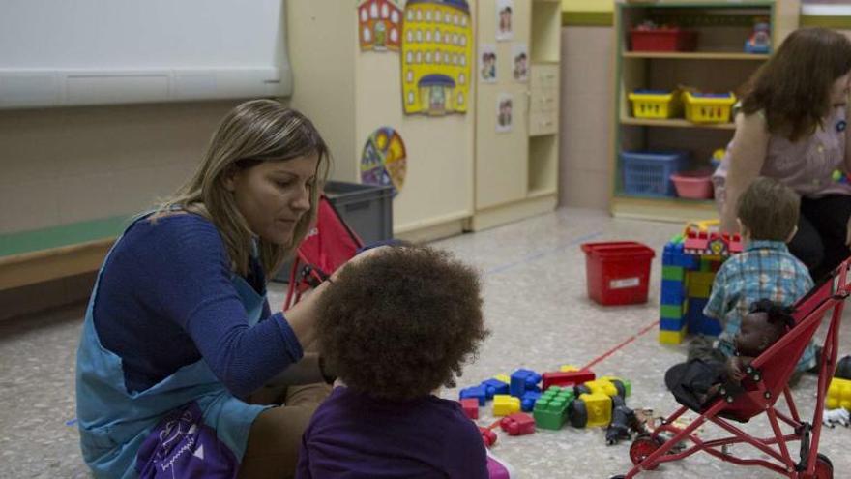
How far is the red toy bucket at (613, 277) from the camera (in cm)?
400.0
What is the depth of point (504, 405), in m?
2.809
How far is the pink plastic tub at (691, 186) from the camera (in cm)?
590.2
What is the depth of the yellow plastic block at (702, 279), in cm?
357.2
